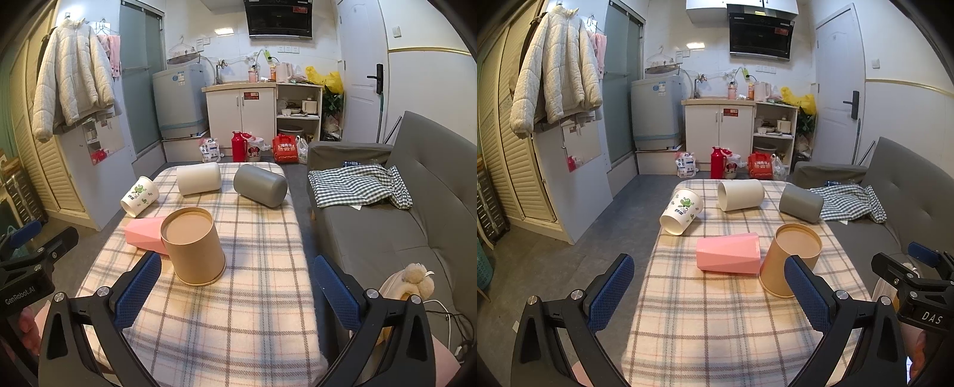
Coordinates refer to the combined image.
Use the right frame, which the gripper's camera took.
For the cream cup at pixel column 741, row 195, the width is 2.7 inches.
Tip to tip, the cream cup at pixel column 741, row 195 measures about 4.7 inches.
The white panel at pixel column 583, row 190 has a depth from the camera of 43.1 inches.
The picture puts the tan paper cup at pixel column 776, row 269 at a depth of 9.2 inches.
